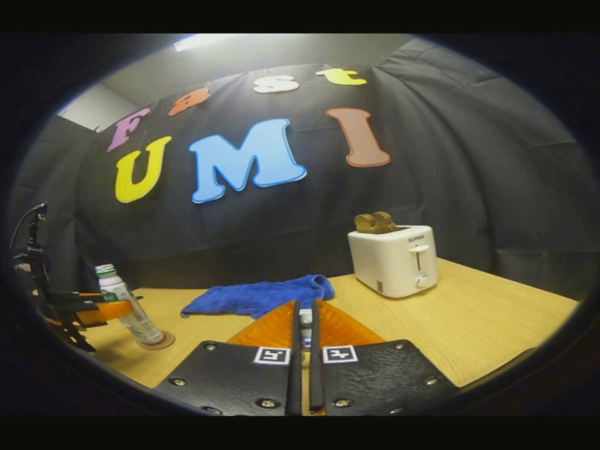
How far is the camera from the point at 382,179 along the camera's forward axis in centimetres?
55.1

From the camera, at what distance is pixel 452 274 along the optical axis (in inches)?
14.17

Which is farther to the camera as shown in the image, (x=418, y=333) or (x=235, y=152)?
(x=235, y=152)

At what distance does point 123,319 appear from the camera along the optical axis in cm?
20.4

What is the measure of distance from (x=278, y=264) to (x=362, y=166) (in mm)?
412

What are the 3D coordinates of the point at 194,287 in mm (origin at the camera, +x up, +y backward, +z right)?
(-255, -657, -390)

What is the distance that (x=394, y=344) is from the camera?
0.220ft

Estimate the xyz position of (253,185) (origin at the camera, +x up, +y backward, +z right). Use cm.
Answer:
(13.4, -57.8, -13.2)

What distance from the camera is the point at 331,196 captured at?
1.854 feet

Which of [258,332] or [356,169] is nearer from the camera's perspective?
[258,332]

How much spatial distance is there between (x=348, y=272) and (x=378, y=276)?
0.236 meters

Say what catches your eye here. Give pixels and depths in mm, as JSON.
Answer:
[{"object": "teapot lid", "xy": [304, 318], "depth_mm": 112}]

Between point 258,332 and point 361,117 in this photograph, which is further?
point 361,117

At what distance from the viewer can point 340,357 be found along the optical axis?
0.204 ft

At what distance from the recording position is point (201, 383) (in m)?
0.042

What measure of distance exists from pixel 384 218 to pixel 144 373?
1.721ft

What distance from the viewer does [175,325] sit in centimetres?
33.8

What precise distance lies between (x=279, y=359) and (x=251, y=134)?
2.115 feet
